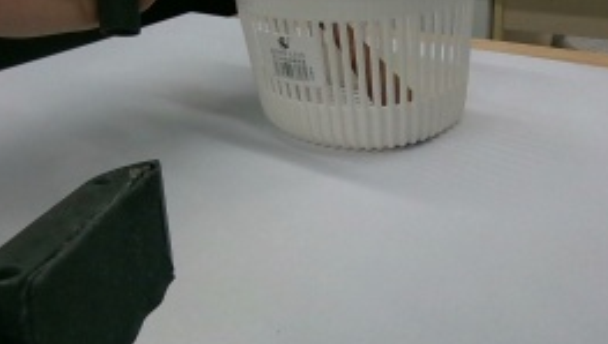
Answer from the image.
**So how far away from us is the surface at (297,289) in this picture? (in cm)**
21.7

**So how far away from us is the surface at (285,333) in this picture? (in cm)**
19.7

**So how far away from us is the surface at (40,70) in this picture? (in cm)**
53.1

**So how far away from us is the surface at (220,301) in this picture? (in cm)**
21.7

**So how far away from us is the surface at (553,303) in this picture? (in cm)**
18.9

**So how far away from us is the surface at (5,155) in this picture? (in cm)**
36.6

